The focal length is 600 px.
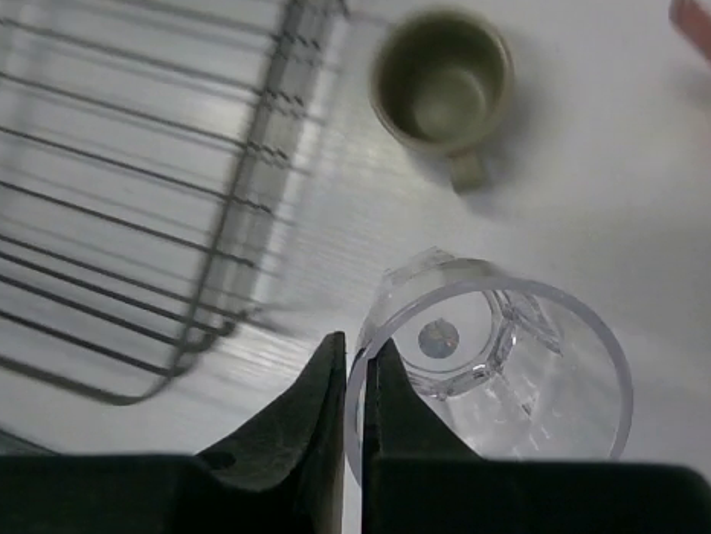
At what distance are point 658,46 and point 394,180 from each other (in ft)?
0.485

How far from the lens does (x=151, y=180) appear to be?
34.6 centimetres

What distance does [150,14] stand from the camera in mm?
346

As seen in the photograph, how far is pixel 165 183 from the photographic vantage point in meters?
0.344

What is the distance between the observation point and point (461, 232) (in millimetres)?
312

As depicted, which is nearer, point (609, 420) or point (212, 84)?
point (609, 420)

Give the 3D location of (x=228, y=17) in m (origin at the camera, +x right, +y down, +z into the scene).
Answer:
(-0.071, -0.139, 0.337)

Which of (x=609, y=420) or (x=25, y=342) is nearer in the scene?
(x=609, y=420)

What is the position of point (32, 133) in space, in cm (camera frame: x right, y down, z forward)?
(-19.1, -7.9, 36.1)

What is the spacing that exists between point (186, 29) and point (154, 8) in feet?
0.078

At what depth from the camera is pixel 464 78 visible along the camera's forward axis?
30.3 cm

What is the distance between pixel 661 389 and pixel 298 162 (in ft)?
0.730

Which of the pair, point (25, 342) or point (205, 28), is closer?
point (205, 28)

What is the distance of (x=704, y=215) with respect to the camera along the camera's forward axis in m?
0.288

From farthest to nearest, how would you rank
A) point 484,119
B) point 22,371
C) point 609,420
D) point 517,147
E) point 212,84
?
1. point 22,371
2. point 212,84
3. point 517,147
4. point 484,119
5. point 609,420

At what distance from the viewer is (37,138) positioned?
360 millimetres

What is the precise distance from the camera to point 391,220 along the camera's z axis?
31.9cm

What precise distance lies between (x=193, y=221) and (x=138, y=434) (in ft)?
0.417

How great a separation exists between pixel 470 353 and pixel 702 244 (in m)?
0.172

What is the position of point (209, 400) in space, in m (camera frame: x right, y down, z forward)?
(-0.082, 0.076, 0.341)

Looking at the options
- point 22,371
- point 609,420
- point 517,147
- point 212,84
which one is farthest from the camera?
point 22,371

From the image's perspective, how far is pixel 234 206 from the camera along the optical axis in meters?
0.336

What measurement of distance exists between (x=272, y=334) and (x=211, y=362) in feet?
0.130
